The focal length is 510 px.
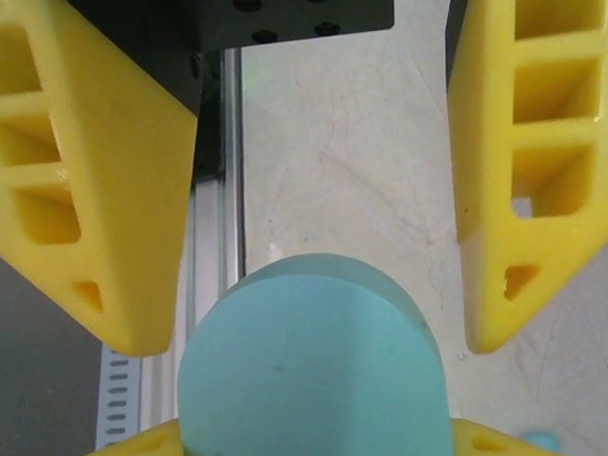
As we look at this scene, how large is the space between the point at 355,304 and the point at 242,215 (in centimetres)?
38.0

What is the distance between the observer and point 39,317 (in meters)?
0.473

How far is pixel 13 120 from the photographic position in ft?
0.257

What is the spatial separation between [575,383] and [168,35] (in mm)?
329

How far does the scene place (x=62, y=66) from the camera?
75mm

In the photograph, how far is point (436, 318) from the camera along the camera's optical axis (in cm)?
36.4

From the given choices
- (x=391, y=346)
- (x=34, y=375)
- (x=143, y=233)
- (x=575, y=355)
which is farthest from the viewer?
(x=34, y=375)

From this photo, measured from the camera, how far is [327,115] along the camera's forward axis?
1.488ft

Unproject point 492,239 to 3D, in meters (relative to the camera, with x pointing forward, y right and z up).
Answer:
(0.074, 0.028, -0.002)

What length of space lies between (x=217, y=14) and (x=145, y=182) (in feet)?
0.149

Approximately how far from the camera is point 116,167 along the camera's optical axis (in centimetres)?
8.7

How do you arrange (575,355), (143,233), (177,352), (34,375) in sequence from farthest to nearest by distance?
(34,375)
(177,352)
(575,355)
(143,233)

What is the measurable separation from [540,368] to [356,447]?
31.1 centimetres

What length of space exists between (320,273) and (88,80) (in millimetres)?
47

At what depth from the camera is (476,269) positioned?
0.079 m

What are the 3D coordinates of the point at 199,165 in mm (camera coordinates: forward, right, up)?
(463, -94, 55)

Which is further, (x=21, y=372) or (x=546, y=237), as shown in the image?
(x=21, y=372)

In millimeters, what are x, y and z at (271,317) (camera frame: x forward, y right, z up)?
(70, -4, -12)

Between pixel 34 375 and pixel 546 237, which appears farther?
pixel 34 375

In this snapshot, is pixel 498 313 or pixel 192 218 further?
pixel 192 218

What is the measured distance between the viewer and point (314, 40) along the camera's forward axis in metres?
0.487

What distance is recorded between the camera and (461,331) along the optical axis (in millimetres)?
356

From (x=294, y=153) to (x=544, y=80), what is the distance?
0.383 m
